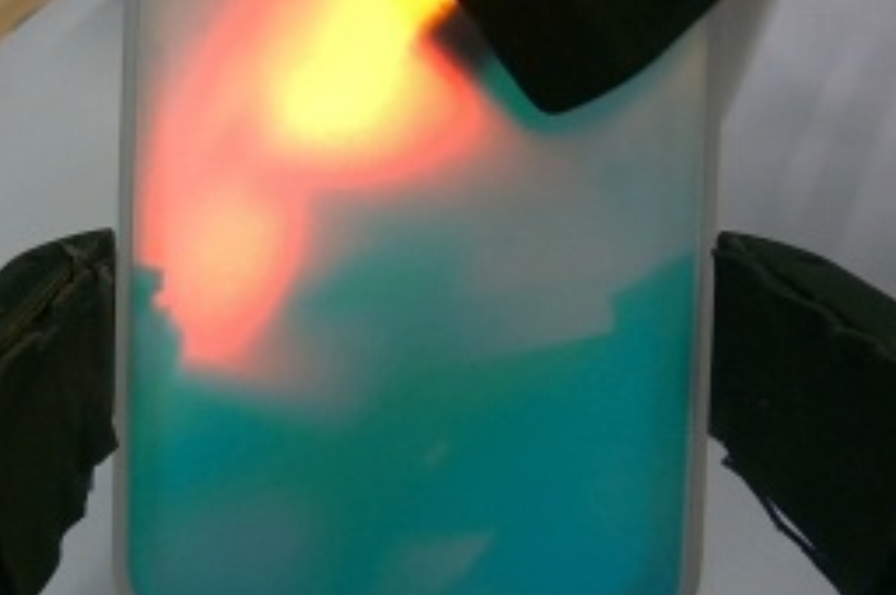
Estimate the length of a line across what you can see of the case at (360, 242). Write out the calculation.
True span ≈ 6.5 cm
Opposite edges: (120, 236), (707, 252)
Apparent span = √((707 − 120)² + (252 − 236)²) = 587 px
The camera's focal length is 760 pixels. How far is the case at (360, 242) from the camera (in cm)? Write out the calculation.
Distance = focal length × true span / apparent span = 760 × 6.5 / 587 = 8.4 cm
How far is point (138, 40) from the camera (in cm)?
8.6
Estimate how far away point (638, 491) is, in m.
0.083
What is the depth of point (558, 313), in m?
0.083
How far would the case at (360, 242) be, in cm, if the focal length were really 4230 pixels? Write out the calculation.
Distance = focal length × true span / apparent span = 4230 × 6.5 / 587 = 46.8 cm
